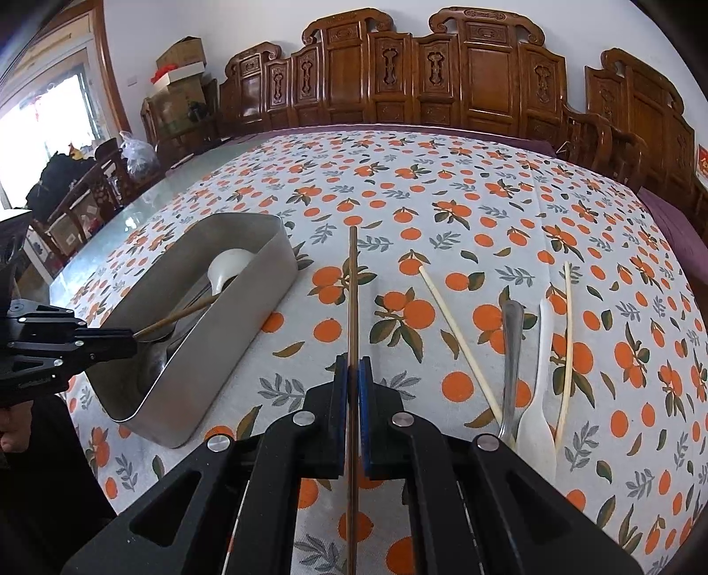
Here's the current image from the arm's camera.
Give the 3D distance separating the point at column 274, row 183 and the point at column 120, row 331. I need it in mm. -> 352 millimeters
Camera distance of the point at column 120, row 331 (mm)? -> 149 millimeters
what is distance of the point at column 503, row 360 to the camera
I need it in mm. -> 163 millimeters
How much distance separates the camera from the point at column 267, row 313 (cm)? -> 21.5 centimeters
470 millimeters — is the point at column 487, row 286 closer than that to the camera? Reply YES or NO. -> YES
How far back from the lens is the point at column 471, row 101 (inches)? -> 34.0 inches
